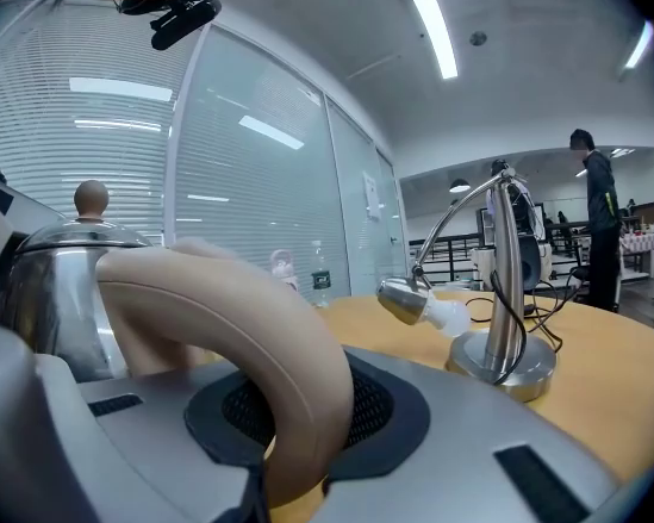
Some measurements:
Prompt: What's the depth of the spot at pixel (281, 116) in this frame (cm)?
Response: 87.1 cm

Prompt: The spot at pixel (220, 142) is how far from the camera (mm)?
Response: 598 mm

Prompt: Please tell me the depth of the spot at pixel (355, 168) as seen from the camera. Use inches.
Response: 62.1 in

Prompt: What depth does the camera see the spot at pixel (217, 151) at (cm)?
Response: 58.8 cm

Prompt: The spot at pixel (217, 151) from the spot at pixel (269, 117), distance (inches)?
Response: 17.1 in

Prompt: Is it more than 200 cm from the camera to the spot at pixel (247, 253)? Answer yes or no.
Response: No

